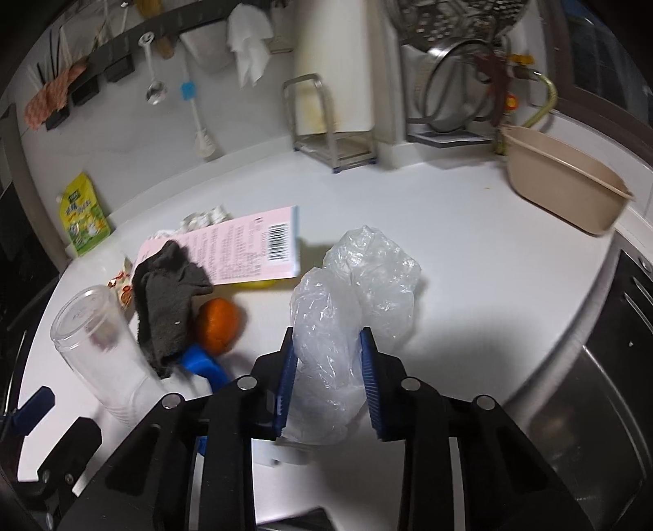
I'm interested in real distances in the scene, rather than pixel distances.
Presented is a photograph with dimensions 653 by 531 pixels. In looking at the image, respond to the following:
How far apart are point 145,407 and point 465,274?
0.28 m

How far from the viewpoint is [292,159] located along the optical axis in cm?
47.9

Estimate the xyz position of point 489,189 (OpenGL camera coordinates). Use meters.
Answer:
(0.233, 0.128, -0.291)

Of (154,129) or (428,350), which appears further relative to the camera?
(154,129)

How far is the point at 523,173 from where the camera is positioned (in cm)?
23.8

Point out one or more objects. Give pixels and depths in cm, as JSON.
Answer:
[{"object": "bunched-up plastic bag", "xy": [351, 302], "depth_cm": 12.7}]

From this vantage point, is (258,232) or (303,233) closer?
(258,232)

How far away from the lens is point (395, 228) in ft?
0.81

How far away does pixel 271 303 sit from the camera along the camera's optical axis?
0.647ft

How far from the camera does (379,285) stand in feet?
0.49

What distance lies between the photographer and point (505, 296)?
6.47 inches

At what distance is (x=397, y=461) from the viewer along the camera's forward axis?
0.337 ft

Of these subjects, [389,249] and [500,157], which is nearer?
[389,249]

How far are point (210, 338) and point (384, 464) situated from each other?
0.444 ft

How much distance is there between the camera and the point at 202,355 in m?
0.13

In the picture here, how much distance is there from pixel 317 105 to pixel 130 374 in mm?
436

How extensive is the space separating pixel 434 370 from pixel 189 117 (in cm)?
58.8

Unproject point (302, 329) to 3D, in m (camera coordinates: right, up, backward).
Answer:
(-0.012, -0.024, -0.117)
